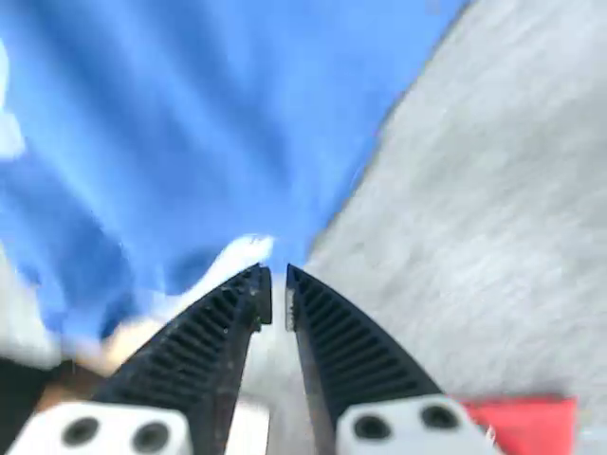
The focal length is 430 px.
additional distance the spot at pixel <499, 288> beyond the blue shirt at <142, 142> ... 2.9 centimetres
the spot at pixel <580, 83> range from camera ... 15.0 centimetres
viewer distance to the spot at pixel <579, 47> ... 14.4 centimetres
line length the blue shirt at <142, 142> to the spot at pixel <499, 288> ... 17.3 centimetres
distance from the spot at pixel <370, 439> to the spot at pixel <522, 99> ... 13.3 centimetres
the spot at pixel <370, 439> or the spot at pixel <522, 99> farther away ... The spot at pixel <522, 99>
